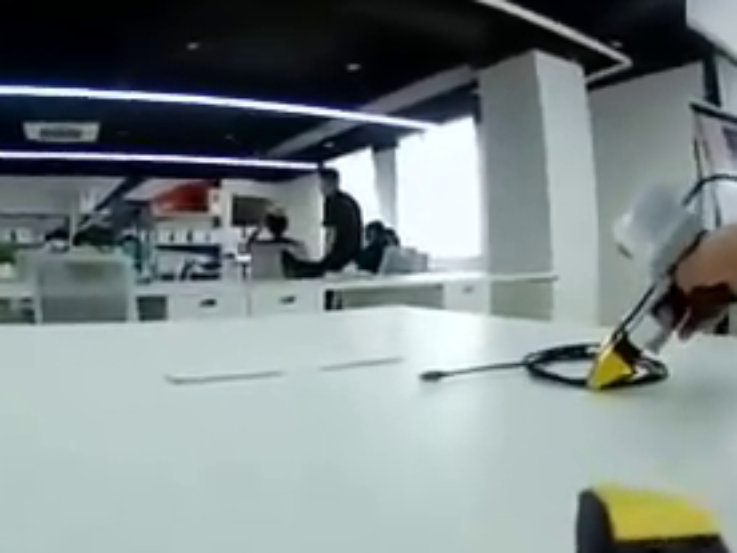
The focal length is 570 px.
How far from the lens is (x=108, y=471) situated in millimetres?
313

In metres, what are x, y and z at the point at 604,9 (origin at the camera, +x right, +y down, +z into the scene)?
(1.952, -2.033, 3.826)

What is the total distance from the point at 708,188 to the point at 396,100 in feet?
16.715

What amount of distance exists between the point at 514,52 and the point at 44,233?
4814mm

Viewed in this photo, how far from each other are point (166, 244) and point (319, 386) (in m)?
5.435

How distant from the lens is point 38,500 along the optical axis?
25.3cm

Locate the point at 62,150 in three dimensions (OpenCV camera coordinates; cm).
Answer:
(-301.4, -124.5, 491.8)

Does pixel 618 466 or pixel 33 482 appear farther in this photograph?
pixel 618 466

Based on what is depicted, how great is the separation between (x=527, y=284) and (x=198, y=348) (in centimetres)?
389.9

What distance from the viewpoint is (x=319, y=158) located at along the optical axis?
6.164 m

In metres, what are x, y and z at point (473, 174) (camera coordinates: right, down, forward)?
(1.145, -1.063, 5.904)

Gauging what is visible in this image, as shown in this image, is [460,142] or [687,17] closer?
[687,17]

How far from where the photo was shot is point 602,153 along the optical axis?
5.409 meters

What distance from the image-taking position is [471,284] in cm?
349.1

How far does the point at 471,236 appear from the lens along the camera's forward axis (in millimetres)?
5939

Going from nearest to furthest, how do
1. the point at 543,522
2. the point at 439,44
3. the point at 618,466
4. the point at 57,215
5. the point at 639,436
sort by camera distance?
the point at 543,522 < the point at 618,466 < the point at 639,436 < the point at 439,44 < the point at 57,215

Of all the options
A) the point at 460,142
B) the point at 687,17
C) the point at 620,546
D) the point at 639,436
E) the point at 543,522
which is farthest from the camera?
the point at 460,142

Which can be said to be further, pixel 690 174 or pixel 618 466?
pixel 690 174

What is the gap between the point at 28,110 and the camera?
4.516 metres

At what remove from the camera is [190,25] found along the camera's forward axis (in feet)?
12.157

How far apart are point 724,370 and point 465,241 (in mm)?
5481

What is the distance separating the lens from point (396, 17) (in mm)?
3948

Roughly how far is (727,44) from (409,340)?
775 millimetres
